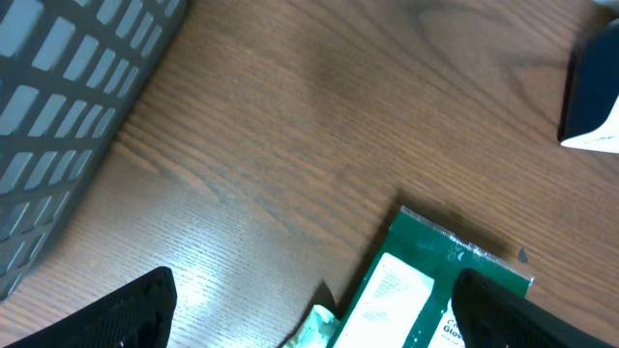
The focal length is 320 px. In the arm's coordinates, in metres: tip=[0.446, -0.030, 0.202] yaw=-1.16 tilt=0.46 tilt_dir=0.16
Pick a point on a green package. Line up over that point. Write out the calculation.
Green package: pixel (398, 315)
Going straight down, the gripper lands at: (284, 206)
Offset right in the picture ≈ 0.099 m
Offset up in the picture ≈ -0.091 m
Picture right, in the arm's axes = (cos(yaw), sin(yaw)) = (cos(-1.16), sin(-1.16)) = (0.399, -0.917)
Picture up, in the arm's axes = (-sin(yaw), cos(yaw)) = (0.917, 0.399)
Move = offset right * picture right + offset up * picture up = 0.099 * (0.399, -0.917) + (-0.091) * (0.917, 0.399) = (-0.044, -0.127) m
Target = tip + move = (0.446, -0.030) + (-0.044, -0.127) = (0.402, -0.157) m
Distance to move = sqrt((-0.044)^2 + (-0.127)^2) = 0.134 m
Lined up before moving (within 0.02 m)? 0.134 >= 0.02, so no
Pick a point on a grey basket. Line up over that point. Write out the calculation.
Grey basket: pixel (82, 46)
Going straight down, the gripper lands at: (284, 206)
Offset right in the picture ≈ -0.113 m
Offset up in the picture ≈ 0.101 m
Picture right, in the arm's axes = (cos(yaw), sin(yaw)) = (cos(-1.16), sin(-1.16)) = (0.399, -0.917)
Picture up, in the arm's axes = (-sin(yaw), cos(yaw)) = (0.917, 0.399)
Move = offset right * picture right + offset up * picture up = -0.113 * (0.399, -0.917) + 0.101 * (0.917, 0.399) = (0.048, 0.144) m
Target = tip + move = (0.446, -0.030) + (0.048, 0.144) = (0.494, 0.114) m
Distance to move = sqrt(0.048^2 + 0.144^2) = 0.152 m
Lined up before moving (within 0.02 m)? 0.152 >= 0.02, so no
